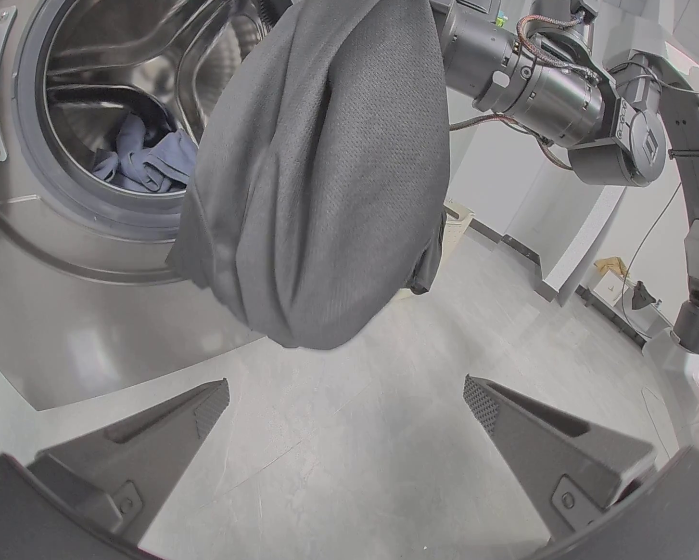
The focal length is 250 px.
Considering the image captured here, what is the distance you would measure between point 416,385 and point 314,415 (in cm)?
27.1

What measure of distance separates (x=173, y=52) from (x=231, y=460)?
704mm

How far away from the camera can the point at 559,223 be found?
6.357ft

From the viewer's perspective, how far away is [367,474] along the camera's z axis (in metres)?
0.40

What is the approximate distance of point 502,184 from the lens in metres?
2.02

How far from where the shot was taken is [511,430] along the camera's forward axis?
6.9cm

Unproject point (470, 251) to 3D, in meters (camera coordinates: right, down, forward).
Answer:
(0.841, -0.186, 1.635)

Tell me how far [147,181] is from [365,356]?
58.3cm

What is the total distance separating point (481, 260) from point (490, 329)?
2.636 ft

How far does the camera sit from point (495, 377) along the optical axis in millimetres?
711

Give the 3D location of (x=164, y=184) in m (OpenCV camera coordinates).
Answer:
(-0.282, -0.140, 0.305)

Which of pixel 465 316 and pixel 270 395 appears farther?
pixel 465 316

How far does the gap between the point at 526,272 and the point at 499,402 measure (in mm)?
2266

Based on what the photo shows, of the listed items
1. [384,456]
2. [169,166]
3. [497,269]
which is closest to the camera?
[169,166]

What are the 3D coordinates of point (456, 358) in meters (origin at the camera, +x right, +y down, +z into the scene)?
(0.326, 0.245, 0.721)

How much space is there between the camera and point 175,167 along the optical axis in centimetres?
30.0

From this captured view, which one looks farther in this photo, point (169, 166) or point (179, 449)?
point (169, 166)

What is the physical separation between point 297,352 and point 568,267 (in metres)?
1.77

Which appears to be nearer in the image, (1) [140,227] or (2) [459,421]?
(1) [140,227]

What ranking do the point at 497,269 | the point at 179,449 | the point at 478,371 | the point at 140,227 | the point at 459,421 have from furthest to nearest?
the point at 497,269 > the point at 478,371 > the point at 459,421 > the point at 140,227 > the point at 179,449

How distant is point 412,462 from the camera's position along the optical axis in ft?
1.43

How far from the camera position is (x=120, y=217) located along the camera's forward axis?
196 millimetres

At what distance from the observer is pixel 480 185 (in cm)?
212.8
